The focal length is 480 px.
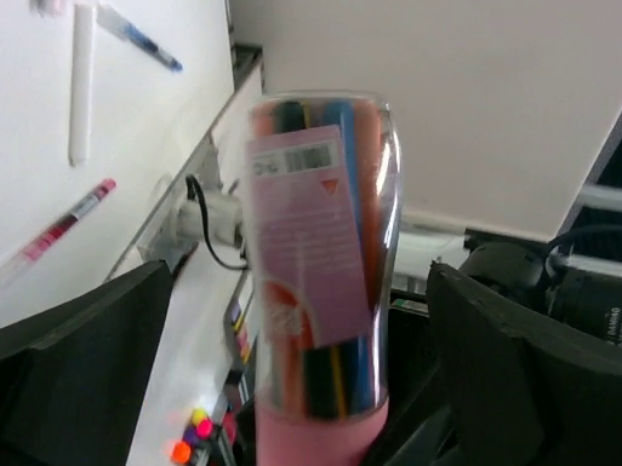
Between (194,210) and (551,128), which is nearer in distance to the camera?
(194,210)

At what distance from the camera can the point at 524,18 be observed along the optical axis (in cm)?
62.3

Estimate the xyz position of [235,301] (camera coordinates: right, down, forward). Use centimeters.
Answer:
(-13.8, 12.6, 88.2)

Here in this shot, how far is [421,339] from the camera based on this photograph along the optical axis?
0.206 m

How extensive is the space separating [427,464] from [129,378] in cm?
10.1

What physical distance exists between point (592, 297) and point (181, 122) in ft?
1.504

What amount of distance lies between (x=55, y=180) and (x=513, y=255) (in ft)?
1.096

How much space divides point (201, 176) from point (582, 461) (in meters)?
0.584

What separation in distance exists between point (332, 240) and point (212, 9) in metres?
0.538

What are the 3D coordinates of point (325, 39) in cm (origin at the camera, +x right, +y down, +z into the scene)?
(2.2, -29.9, 71.8)

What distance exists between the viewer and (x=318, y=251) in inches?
5.04

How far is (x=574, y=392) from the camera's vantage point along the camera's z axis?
6.6cm

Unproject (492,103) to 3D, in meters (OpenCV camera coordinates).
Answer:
(0.281, -0.200, 0.721)

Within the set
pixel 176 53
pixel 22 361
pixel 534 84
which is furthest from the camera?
pixel 534 84

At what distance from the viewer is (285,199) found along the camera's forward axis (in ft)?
0.416

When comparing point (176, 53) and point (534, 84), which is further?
point (534, 84)

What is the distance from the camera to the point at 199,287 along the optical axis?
713 mm

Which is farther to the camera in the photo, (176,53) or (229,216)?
(229,216)

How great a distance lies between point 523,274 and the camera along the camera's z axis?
0.274 metres

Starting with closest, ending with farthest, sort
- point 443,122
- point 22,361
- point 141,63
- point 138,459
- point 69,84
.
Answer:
point 22,361 < point 69,84 < point 141,63 < point 138,459 < point 443,122

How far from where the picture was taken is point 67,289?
1.336 feet

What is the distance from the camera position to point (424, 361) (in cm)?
20.8

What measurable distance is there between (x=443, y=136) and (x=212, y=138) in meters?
0.384
